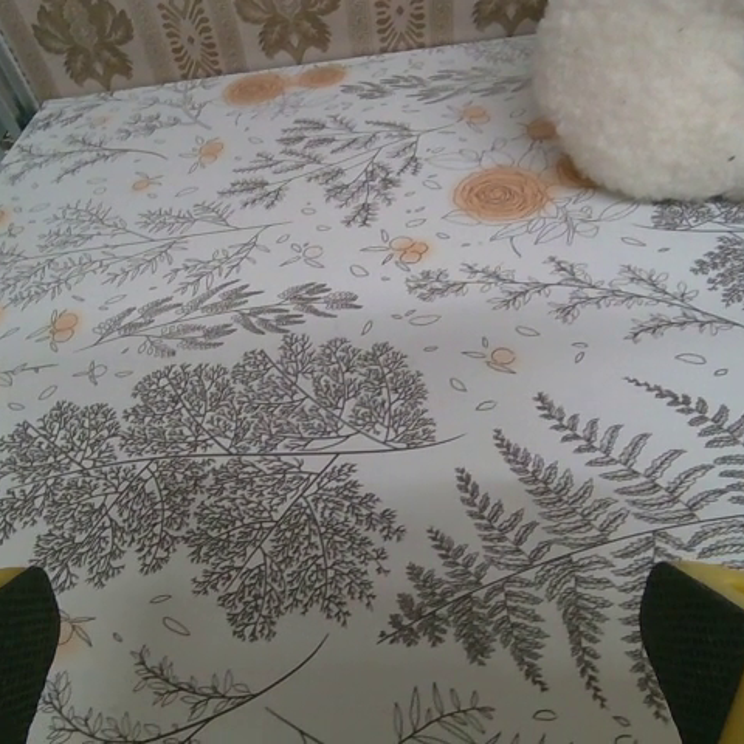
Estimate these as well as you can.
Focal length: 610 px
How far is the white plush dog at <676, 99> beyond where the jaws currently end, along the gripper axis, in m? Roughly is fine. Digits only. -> 0.15
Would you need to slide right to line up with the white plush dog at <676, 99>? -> Yes.
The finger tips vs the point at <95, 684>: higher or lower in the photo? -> Higher.
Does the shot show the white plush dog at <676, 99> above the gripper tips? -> Yes.
